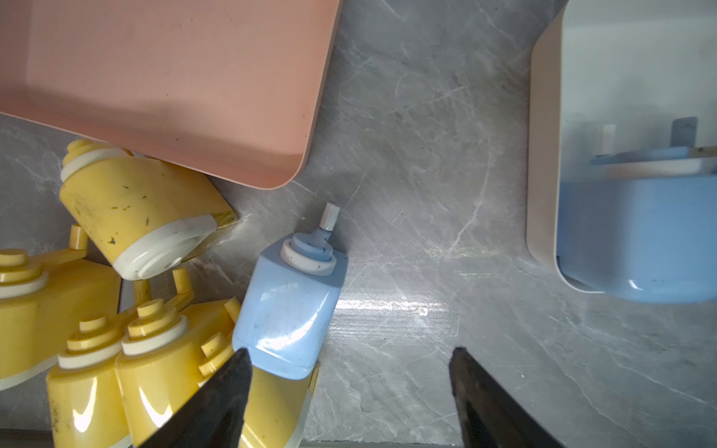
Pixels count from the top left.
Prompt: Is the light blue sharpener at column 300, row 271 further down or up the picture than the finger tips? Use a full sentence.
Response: The light blue sharpener at column 300, row 271 is further up in the picture.

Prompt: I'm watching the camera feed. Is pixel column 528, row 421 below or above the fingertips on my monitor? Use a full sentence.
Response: Pixel column 528, row 421 appears below the fingertips in the photo.

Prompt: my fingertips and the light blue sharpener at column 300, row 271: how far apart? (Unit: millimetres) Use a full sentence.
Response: The separation between the fingertips and the light blue sharpener at column 300, row 271 measures 63 mm.

